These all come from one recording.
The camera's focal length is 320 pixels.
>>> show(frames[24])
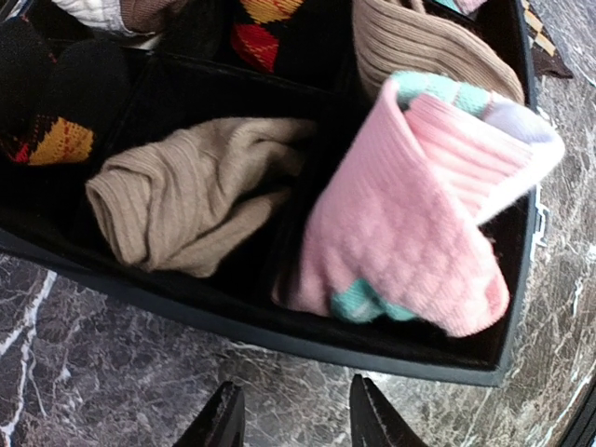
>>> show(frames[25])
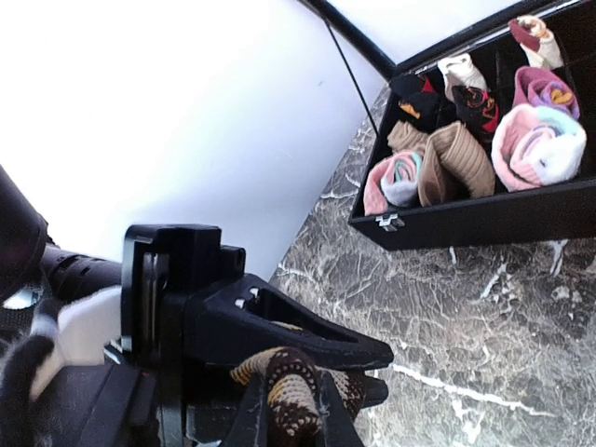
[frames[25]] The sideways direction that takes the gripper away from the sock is left.
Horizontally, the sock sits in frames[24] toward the right.
